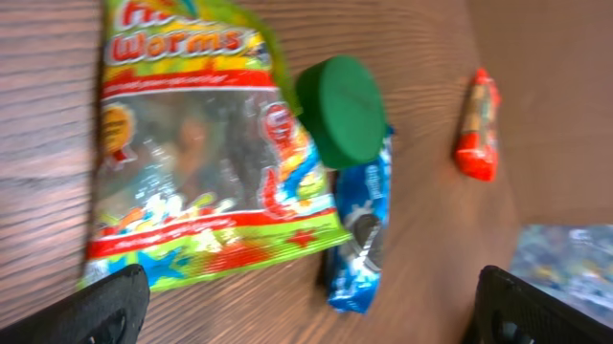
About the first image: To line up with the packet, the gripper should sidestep left.
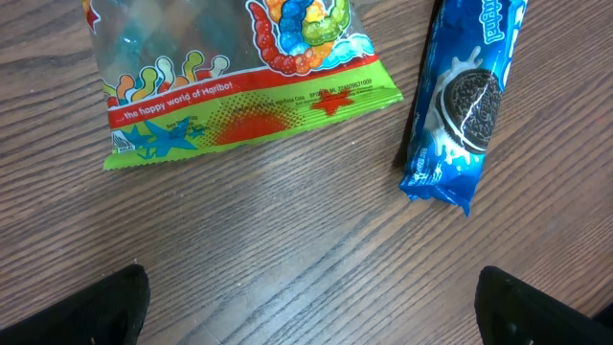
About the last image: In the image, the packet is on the right.
